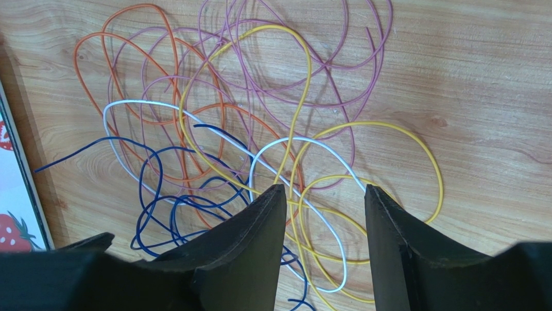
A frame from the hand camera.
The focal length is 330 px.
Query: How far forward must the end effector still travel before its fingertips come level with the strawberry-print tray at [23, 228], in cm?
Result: Approx. 8.6 cm
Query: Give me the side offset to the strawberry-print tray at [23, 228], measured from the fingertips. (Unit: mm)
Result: 335 mm left
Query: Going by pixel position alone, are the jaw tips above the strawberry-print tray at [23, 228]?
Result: Yes
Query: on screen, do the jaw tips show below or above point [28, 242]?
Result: Above
